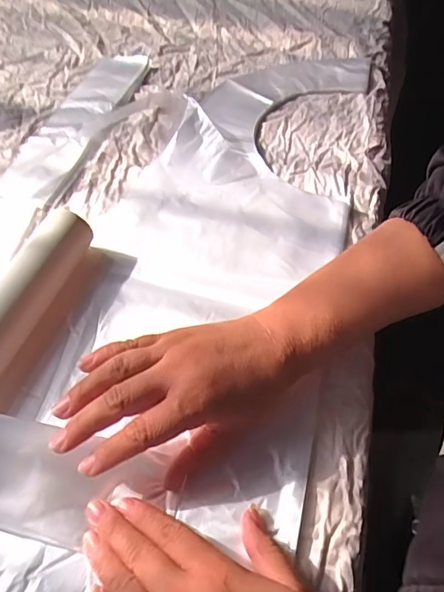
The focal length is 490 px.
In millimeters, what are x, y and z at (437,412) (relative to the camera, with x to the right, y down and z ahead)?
(225, 121, 505)

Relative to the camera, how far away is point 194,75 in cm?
57.8

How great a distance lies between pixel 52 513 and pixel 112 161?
325 mm

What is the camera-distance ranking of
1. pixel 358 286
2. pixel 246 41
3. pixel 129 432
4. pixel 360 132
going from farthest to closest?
pixel 246 41
pixel 360 132
pixel 358 286
pixel 129 432

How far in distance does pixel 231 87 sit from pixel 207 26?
0.16 meters

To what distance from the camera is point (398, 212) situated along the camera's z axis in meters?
0.34

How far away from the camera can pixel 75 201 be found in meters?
0.46

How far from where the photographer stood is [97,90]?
0.55 m

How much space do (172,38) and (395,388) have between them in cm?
51.3

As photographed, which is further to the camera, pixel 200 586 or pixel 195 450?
pixel 195 450

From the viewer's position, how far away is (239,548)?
0.922ft

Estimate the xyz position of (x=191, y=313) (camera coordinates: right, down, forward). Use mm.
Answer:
(-23, 14, 380)

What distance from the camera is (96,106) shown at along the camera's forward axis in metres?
0.53

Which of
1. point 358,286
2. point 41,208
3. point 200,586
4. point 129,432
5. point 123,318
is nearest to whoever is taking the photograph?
point 200,586

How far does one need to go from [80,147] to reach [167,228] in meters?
0.14

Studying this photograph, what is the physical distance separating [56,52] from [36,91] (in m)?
0.09

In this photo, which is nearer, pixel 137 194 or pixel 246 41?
pixel 137 194

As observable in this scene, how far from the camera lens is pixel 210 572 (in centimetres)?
24.6

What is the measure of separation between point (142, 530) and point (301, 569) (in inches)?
3.60

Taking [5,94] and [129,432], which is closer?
[129,432]

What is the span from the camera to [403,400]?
0.52 m

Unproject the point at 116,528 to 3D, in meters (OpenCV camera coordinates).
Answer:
(-0.059, 0.131, 0.283)

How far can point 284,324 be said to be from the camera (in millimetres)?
309
